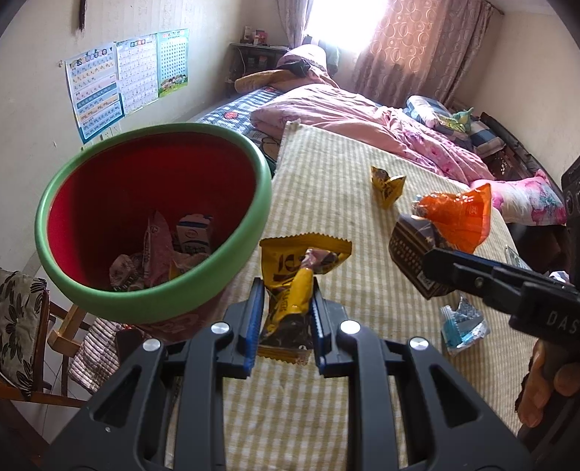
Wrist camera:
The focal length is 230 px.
Q1. Does the gap between the lens and the surface at 379,100 exceed 100 centimeters? Write 1 for yes and 0 for no.
A1. 1

Q2. Does the gap between the lens and the blue-white wrapper at 461,324 exceed 30 centimeters? Write 1 for yes and 0 for no.
A2. 0

Q3. Does the gap between the lens and the yellow snack wrapper at 298,275 exceed 4 centimeters? Write 1 for yes and 0 for no.
A3. 1

